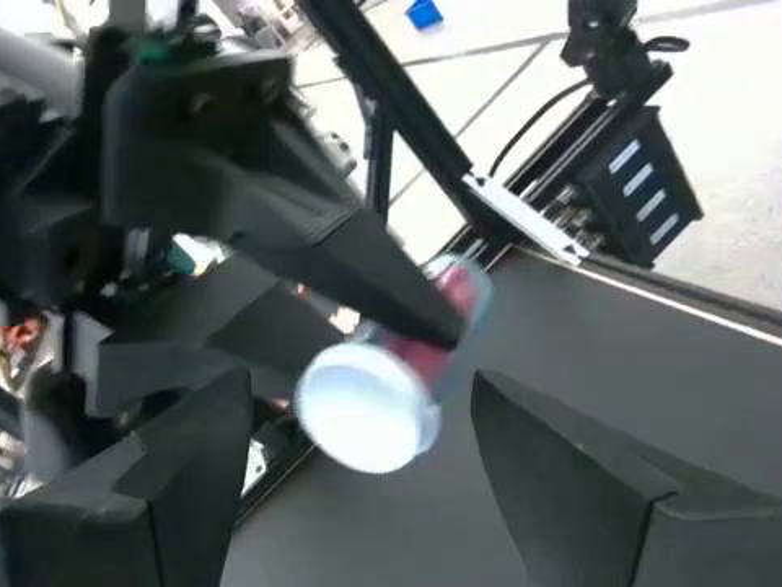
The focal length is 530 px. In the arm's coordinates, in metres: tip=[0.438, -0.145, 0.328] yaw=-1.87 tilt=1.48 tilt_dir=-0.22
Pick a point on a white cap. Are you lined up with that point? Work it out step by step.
White cap: at (367, 408)
Where the gripper would land if it went straight down: (364, 390)
Error right in the picture ≈ 0.001 m
Error up in the picture ≈ -0.009 m
Picture right, in the arm's axes = (cos(yaw), sin(yaw)) = (cos(-1.87), sin(-1.87)) = (-0.295, -0.956)
Picture up, in the arm's axes = (-sin(yaw), cos(yaw)) = (0.956, -0.295)
Move = error right × picture right + error up × picture up = 0.001 × (-0.295, -0.956) + (-0.009) × (0.956, -0.295) = (-0.009, 0.002) m
Target = tip + move = (0.438, -0.145) + (-0.009, 0.002) = (0.429, -0.143) m
Distance to move = √((-0.009)² + 0.002²) = 0.009 m
Lined up (within 0.02 m)? 0.009 < 0.02, so yes
